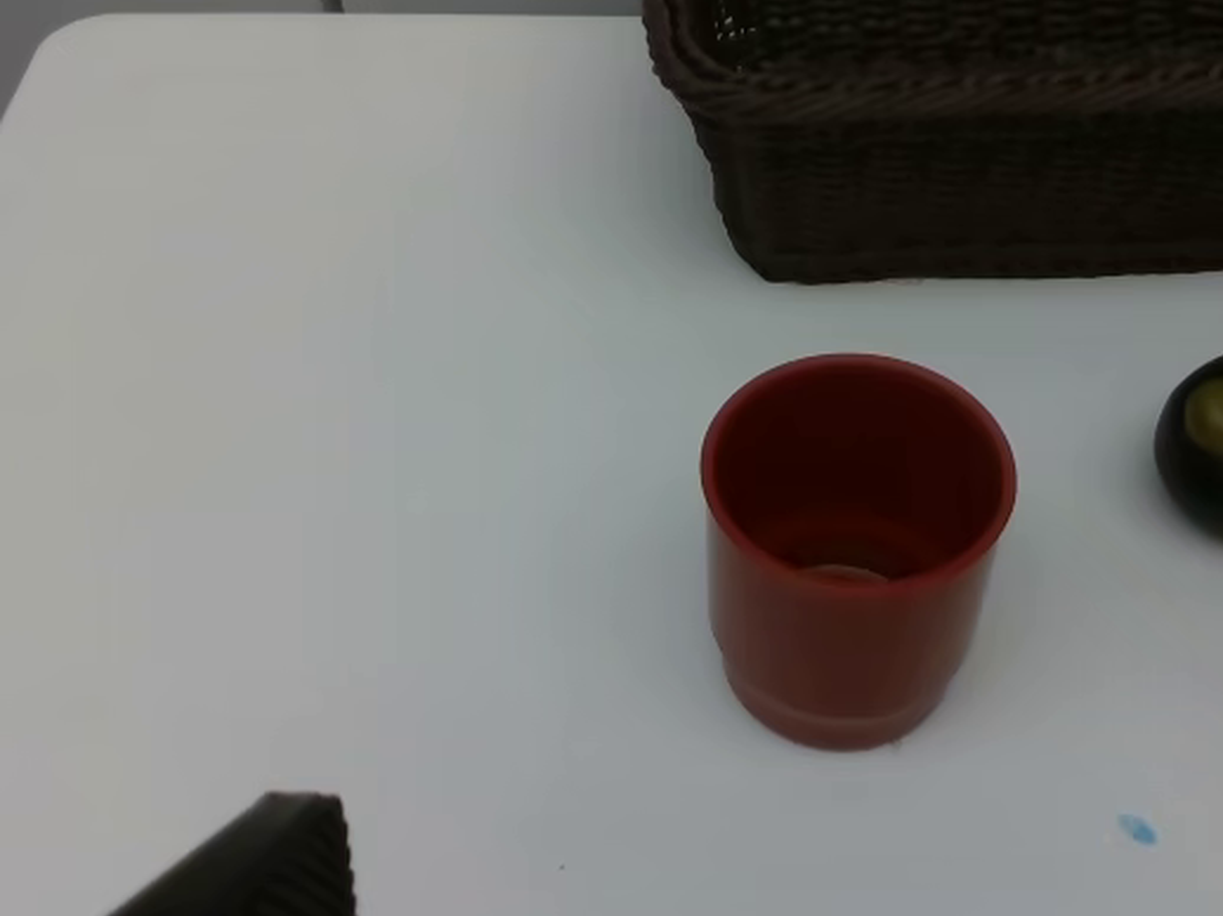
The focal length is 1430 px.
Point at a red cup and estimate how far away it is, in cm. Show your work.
Pixel: (858, 473)
Opposite edges: (851, 355), (875, 744)
Span in pixels = sqrt((875 - 851)^2 + (744 - 355)^2) = 390 px
True span: about 11.0 cm
Depth = focal length * true span / span in pixels = 1430 * 11.0 / 390 = 40.3 cm
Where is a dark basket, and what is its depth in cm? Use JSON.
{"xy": [921, 90], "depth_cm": 44.7}
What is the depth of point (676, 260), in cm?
54.1
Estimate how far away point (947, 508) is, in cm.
40.5
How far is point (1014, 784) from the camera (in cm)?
40.7
